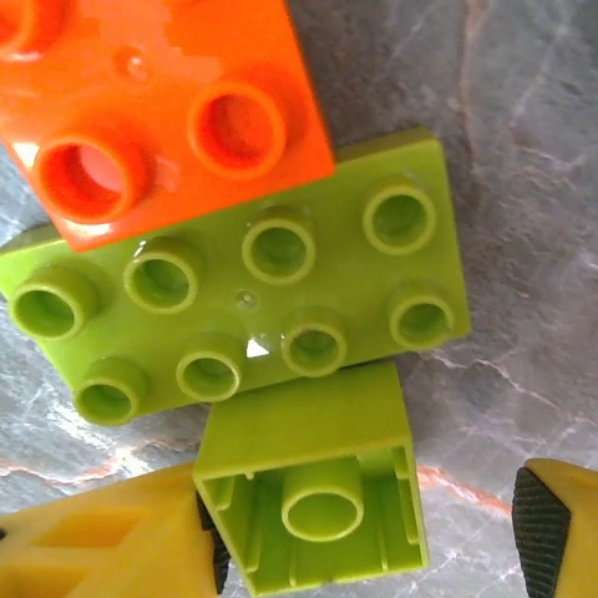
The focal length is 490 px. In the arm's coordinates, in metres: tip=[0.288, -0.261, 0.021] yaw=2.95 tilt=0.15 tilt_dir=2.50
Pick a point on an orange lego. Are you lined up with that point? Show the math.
Orange lego: at (153, 101)
Going straight down, the gripper lands at: (376, 481)
Error right in the image ≈ -0.023 m
Error up in the image ≈ 0.070 m
Image right, in the arm's axes = (cos(yaw), sin(yaw)) = (cos(2.95), sin(2.95)) = (-0.982, 0.190)
Image up, in the arm's axes = (-sin(yaw), cos(yaw)) = (-0.190, -0.982)
Move = error right · image right + error up · image up = -0.023 · (-0.982, 0.190) + 0.070 · (-0.190, -0.982) = (0.009, -0.073) m
Target = tip + move = (0.288, -0.261) + (0.009, -0.073) = (0.297, -0.334) m
Distance to move = √(0.009² + (-0.073)²) = 0.074 m
Lined up (within 0.02 m)? 0.074 ≥ 0.02, so no
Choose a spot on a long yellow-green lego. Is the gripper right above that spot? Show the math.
Long yellow-green lego: at (241, 313)
Going straight down, the gripper lands at: (376, 481)
Error right in the image ≈ -0.019 m
Error up in the image ≈ 0.040 m
Image right, in the arm's axes = (cos(yaw), sin(yaw)) = (cos(2.95), sin(2.95)) = (-0.982, 0.190)
Image up, in the arm's axes = (-sin(yaw), cos(yaw)) = (-0.190, -0.982)
Move = error right · image right + error up · image up = -0.019 · (-0.982, 0.190) + 0.040 · (-0.190, -0.982) = (0.011, -0.043) m
Target = tip + move = (0.288, -0.261) + (0.011, -0.043) = (0.299, -0.304) m
Distance to move = √(0.011² + (-0.043)²) = 0.044 m
Lined up (within 0.02 m)? 0.044 ≥ 0.02, so no
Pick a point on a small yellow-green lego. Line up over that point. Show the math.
Small yellow-green lego: at (312, 479)
Going straight down, the gripper lands at: (376, 481)
Error right in the image ≈ -0.011 m
Error up in the image ≈ 0.014 m
Image right, in the arm's axes = (cos(yaw), sin(yaw)) = (cos(2.95), sin(2.95)) = (-0.982, 0.190)
Image up, in the arm's axes = (-sin(yaw), cos(yaw)) = (-0.190, -0.982)
Move = error right · image right + error up · image up = -0.011 · (-0.982, 0.190) + 0.014 · (-0.190, -0.982) = (0.008, -0.016) m
Target = tip + move = (0.288, -0.261) + (0.008, -0.016) = (0.296, -0.277) m
Distance to move = √(0.008² + (-0.016)²) = 0.018 m
Lined up before the move (within 0.02 m)? 0.018 < 0.02, so yes
